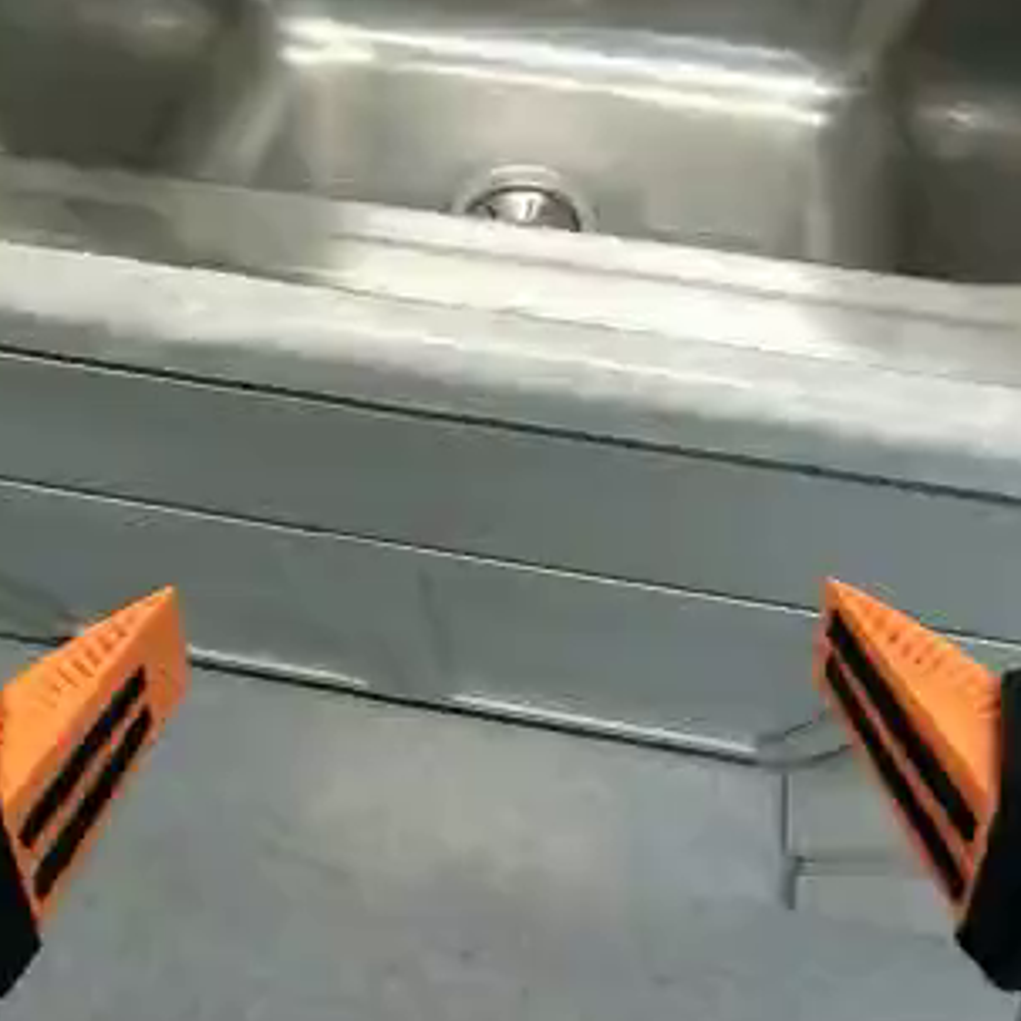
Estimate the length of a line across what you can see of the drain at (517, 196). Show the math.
True size ≈ 7.9 cm
Edge pixels: (471, 191), (582, 203)
Size in the image = sqrt((582 - 471)^2 + (203 - 191)^2) = 112 px
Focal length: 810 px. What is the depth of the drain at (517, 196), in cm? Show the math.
Distance from the camera = focal length * true size / size in the image = 810 * 7.9 / 112 = 57.1 cm
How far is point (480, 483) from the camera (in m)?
0.353
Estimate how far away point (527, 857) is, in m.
0.921
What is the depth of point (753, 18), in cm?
59.3
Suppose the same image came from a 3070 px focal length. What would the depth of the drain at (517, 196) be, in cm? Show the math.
Distance from the camera = focal length * true size / size in the image = 3070 * 7.9 / 112 = 216.5 cm
